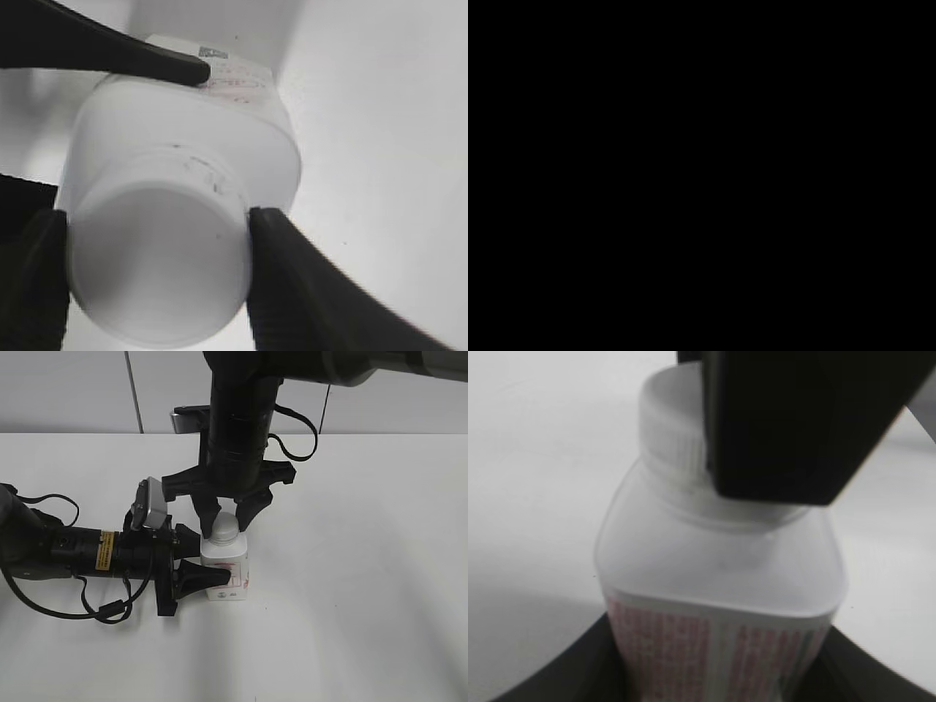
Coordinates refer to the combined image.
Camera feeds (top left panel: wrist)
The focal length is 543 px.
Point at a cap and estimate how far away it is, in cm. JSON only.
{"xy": [158, 262], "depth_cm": 10.3}
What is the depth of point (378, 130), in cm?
21.8
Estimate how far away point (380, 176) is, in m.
0.225
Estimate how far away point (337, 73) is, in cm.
21.1
